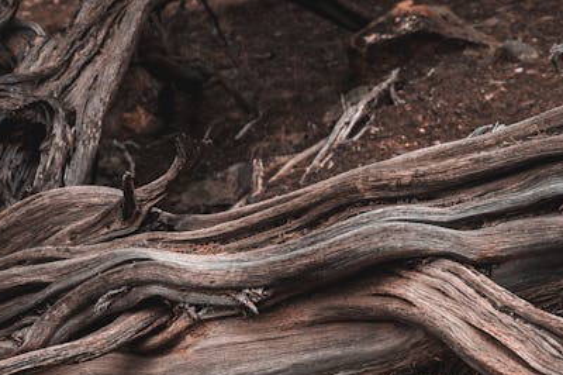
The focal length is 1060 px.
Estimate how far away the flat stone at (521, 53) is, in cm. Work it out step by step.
Opposite edges: (498, 46), (540, 57)
Actual size ≈ 28.8 cm
Size in pixels = √((540 - 498)² + (57 - 46)²) = 43 px
Depth = focal length · actual size / size in pixels = 1060 · 28.8 / 43 = 710.0 cm
